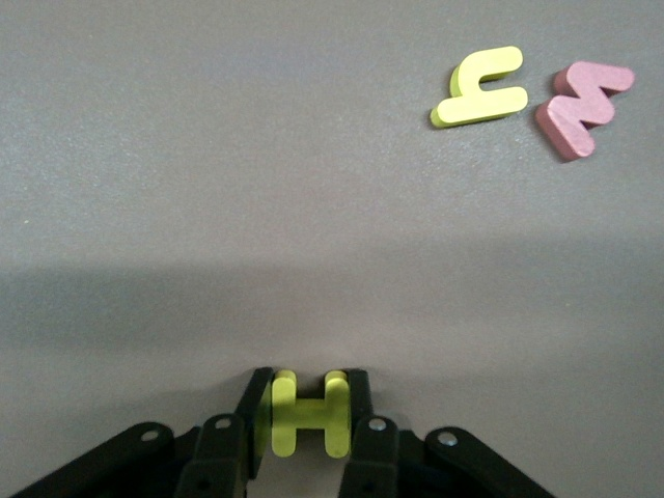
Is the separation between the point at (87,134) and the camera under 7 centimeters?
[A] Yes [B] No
B
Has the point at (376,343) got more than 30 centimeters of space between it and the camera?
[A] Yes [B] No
B
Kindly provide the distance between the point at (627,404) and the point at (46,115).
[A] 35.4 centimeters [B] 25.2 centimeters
B
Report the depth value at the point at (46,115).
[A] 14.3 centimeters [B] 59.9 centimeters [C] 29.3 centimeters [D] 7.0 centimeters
A
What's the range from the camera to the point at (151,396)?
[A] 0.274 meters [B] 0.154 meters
B
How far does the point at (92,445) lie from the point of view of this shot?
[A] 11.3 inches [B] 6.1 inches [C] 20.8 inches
B
